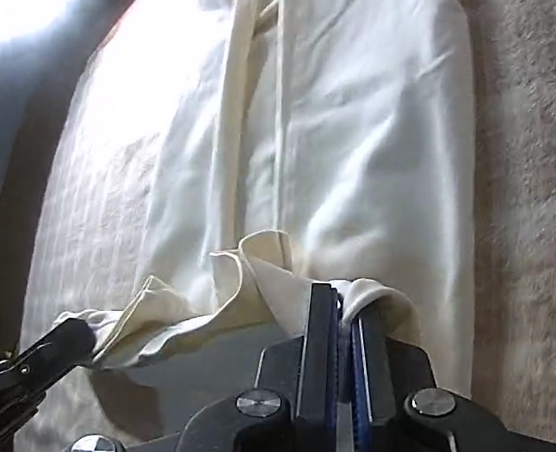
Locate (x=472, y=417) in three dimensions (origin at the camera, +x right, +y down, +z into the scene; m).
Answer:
(0.027, 0.028, 0.070)

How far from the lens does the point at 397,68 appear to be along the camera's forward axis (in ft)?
0.577

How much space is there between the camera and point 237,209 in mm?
238

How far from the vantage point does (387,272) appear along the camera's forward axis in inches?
6.07

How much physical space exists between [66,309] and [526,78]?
0.367 metres

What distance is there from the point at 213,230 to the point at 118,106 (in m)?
0.233

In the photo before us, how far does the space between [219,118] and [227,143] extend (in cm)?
1.6

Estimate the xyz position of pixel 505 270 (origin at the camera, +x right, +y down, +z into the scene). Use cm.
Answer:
(5.9, 1.3, 13.0)

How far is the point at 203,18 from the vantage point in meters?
0.331

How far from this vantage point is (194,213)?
0.258 m

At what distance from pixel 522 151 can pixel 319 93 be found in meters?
0.095

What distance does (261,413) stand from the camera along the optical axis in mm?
75

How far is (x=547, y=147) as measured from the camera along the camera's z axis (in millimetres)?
129

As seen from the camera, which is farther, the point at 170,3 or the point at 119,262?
the point at 170,3

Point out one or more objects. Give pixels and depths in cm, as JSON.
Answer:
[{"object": "garment", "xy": [372, 42], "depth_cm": 19.2}]

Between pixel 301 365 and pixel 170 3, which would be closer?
pixel 301 365

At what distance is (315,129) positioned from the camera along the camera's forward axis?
0.200 m

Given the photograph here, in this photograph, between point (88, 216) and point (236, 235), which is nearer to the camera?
point (236, 235)
